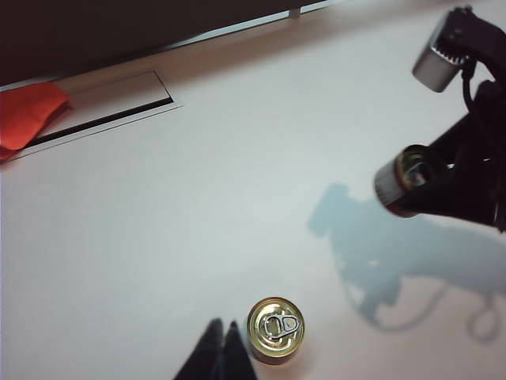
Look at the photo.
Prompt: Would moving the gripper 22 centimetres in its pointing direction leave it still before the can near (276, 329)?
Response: No

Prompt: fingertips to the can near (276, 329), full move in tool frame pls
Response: 22 millimetres to the right / 171 millimetres down / 146 millimetres forward

